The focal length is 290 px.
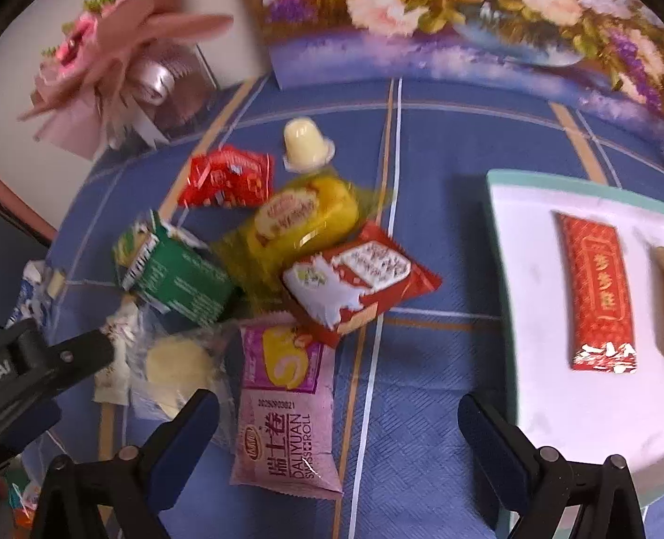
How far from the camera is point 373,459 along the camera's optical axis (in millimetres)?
134

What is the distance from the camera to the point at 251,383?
0.14 metres

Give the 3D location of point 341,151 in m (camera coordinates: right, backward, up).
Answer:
(0.008, -0.246, 0.108)

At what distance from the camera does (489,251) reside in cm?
17.4

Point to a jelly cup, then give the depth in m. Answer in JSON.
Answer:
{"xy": [305, 144], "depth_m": 0.228}

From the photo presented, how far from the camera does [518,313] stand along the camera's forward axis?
148 mm

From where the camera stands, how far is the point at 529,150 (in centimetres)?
20.6

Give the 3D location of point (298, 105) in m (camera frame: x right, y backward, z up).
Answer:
(-0.040, -0.304, 0.198)

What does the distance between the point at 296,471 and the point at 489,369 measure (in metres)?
0.12

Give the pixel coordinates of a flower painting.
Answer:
[472,29]

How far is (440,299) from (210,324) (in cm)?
14.8

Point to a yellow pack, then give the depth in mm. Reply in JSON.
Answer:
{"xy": [294, 226], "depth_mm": 167}

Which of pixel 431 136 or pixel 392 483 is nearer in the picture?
pixel 392 483

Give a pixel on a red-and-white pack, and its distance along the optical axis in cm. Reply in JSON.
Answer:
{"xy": [359, 282], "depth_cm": 14.4}

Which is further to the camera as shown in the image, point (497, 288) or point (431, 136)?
point (431, 136)

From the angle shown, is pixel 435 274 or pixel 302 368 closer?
pixel 302 368

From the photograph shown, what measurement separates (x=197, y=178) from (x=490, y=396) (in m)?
0.26

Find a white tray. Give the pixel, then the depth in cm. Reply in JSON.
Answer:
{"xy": [533, 352], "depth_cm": 13.5}

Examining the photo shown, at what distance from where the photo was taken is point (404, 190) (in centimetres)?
21.0

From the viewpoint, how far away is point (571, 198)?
160 millimetres

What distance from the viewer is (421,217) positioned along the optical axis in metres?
0.20

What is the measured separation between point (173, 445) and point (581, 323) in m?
0.21

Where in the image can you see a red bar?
(601, 296)
